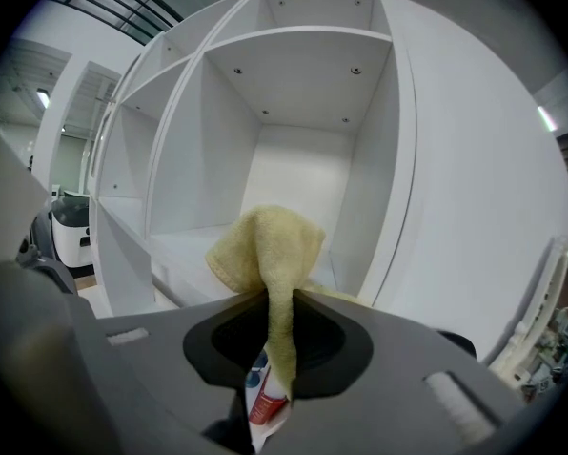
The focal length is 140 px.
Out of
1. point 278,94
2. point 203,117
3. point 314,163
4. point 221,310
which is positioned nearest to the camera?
point 221,310

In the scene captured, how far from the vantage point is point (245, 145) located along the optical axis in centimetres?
31.5

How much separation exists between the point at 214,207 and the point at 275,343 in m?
0.27

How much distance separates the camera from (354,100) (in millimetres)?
179

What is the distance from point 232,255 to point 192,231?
0.18 meters

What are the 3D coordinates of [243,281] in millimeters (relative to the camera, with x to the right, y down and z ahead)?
(-33, 44, 111)

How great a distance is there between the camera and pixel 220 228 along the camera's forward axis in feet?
0.99

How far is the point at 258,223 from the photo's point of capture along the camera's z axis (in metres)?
0.11

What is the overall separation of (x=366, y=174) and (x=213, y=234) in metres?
0.27

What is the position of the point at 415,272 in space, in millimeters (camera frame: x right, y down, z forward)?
(300, 106, 253)

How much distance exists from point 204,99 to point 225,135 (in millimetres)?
83

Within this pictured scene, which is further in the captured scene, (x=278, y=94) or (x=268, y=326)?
(x=278, y=94)

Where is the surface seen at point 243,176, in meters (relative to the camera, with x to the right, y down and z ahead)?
(-0.105, -0.130, 0.354)

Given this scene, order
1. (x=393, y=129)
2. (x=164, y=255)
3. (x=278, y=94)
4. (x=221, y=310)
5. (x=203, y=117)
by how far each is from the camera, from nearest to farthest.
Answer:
(x=221, y=310) < (x=393, y=129) < (x=164, y=255) < (x=203, y=117) < (x=278, y=94)

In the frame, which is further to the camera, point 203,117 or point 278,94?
point 278,94

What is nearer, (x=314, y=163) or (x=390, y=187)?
(x=390, y=187)

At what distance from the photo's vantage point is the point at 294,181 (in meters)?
0.34

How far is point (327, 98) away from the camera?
0.20 meters

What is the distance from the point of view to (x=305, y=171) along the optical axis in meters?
0.34

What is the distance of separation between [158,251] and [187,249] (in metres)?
0.04

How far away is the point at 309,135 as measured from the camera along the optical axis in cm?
32.1

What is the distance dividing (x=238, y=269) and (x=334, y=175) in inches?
11.91

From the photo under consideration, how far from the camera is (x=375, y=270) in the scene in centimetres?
9.7
